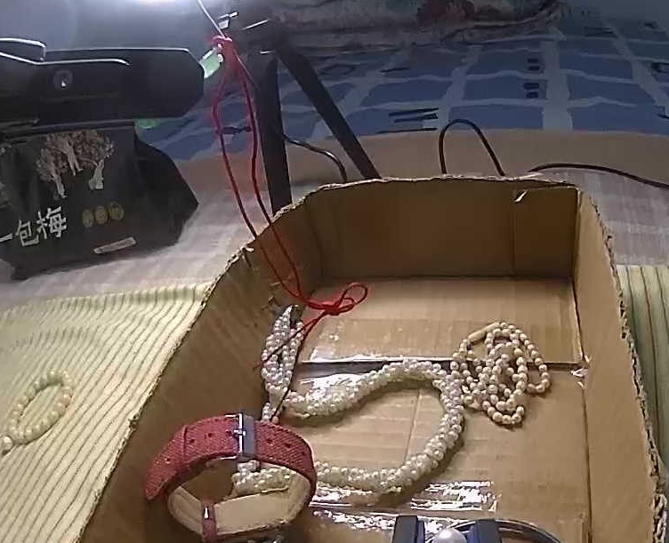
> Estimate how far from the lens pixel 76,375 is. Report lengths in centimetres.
Pixel 76,375 lies at roughly 34.6 centimetres from the camera.
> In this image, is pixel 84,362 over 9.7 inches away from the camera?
yes
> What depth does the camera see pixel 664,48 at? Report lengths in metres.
In this image, the depth of pixel 664,48 is roughly 0.916 metres.
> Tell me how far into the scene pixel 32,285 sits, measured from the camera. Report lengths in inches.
Pixel 32,285 appears at a camera distance of 19.6 inches.
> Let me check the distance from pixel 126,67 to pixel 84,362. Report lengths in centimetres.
The straight-line distance between pixel 126,67 and pixel 84,362 is 28.7 centimetres.
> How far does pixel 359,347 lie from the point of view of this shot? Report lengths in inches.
From the lens, pixel 359,347 is about 11.1 inches away.
